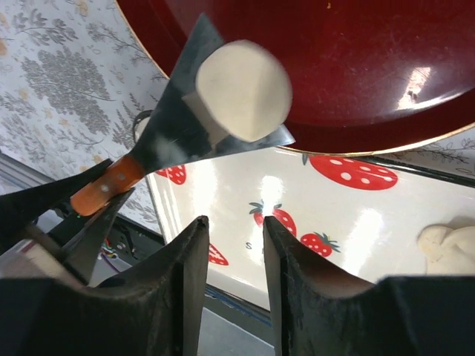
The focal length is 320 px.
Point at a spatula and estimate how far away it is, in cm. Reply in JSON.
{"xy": [185, 137], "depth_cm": 21.7}
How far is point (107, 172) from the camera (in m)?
0.26
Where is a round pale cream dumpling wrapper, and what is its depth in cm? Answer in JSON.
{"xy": [242, 81], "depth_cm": 16.5}
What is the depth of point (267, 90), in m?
0.17
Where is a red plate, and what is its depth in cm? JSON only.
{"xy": [408, 68], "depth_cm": 19.0}
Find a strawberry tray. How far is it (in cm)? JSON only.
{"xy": [355, 205], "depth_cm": 26.7}
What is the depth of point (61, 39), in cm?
33.2
